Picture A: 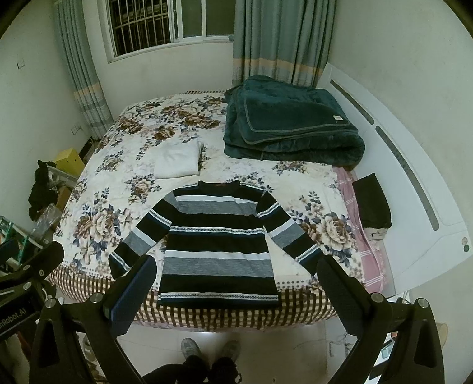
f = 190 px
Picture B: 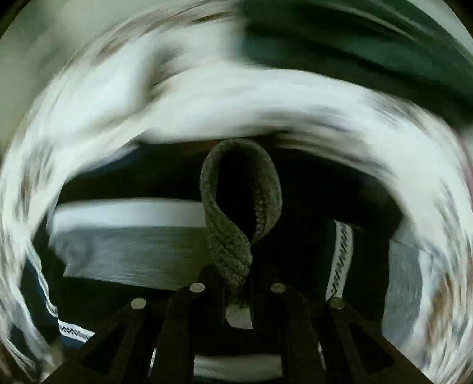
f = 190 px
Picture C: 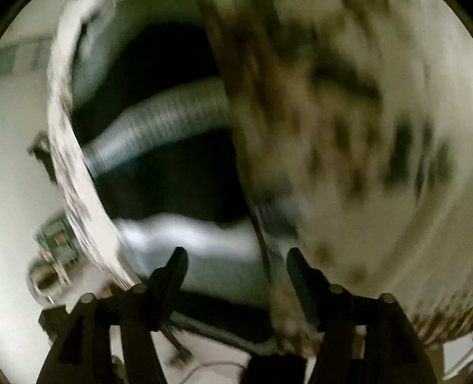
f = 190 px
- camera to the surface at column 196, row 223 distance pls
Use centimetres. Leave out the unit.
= 18.2
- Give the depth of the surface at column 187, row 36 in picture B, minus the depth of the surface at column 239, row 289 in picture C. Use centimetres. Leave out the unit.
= 7.0
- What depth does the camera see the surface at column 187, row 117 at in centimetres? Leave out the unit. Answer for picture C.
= 15.4
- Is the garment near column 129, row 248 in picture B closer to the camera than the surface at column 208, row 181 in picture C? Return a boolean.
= True
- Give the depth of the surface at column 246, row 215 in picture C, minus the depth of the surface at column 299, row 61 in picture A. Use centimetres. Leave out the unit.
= -126.5
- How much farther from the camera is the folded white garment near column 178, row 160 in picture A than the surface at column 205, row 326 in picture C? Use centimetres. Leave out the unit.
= 76.9
